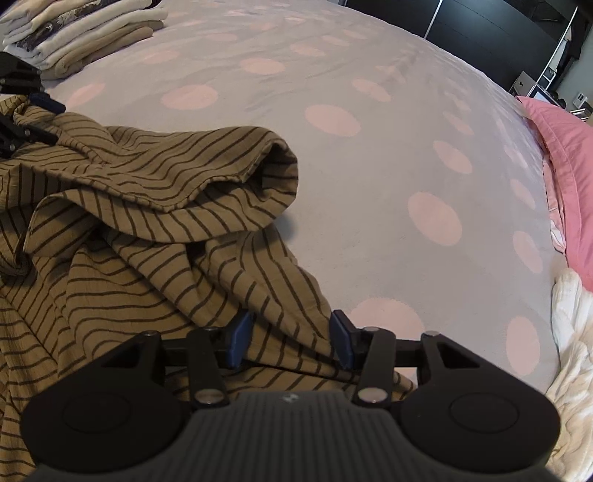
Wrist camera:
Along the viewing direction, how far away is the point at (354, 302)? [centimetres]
Approximately 19.2 centimetres.

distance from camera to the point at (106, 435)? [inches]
Maybe 1.4 inches.

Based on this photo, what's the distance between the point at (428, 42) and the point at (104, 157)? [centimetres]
That's roughly 123.6 centimetres.

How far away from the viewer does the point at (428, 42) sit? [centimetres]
The point at (428, 42) sits about 81.0 centimetres away.

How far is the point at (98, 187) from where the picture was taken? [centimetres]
Somewhere near 12.7 centimetres.

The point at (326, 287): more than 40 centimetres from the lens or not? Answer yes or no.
no

